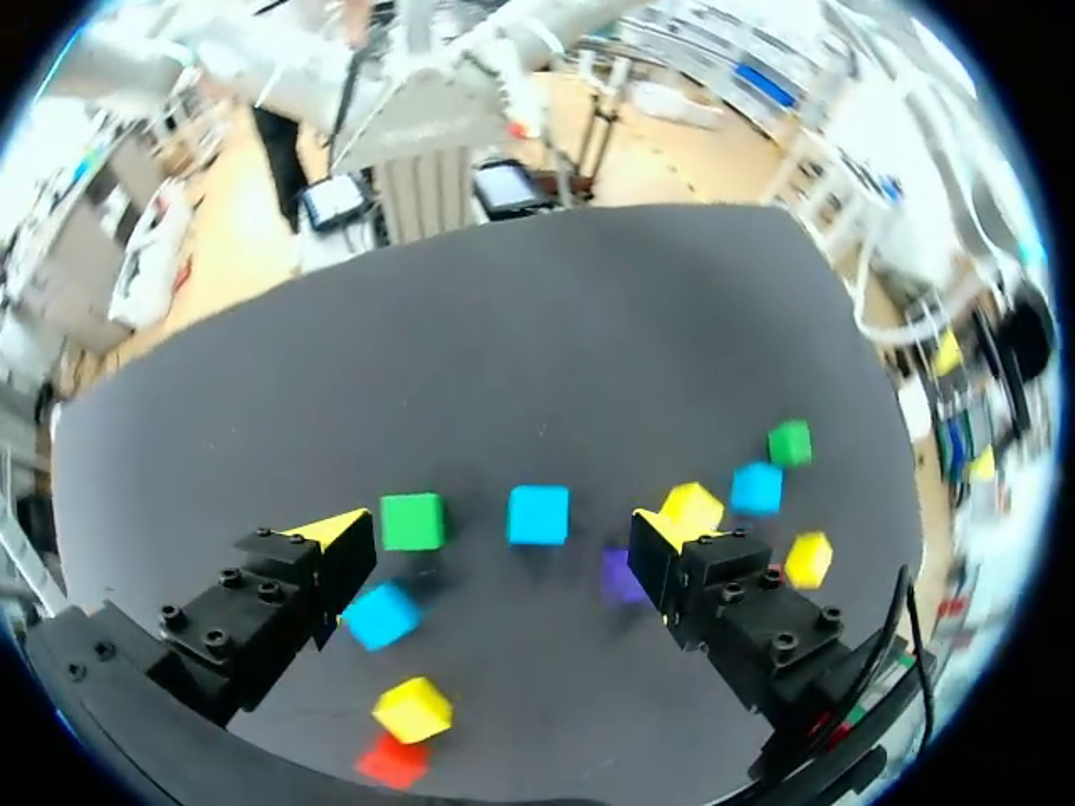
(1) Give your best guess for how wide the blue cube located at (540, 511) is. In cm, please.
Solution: 3.2 centimeters.
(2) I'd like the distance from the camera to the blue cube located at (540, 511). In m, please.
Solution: 0.184 meters.
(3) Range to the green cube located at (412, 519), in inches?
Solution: 6.9 inches.
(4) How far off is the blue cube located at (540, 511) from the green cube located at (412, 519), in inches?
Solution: 2.7 inches.
